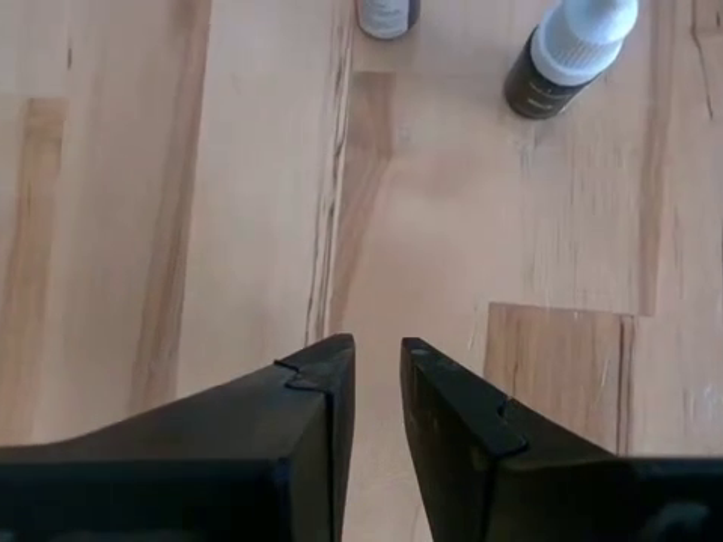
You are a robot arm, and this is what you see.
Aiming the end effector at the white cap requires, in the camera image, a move up.
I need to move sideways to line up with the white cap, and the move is 3.8 cm to the right.
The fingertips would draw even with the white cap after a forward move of 1.1 cm.
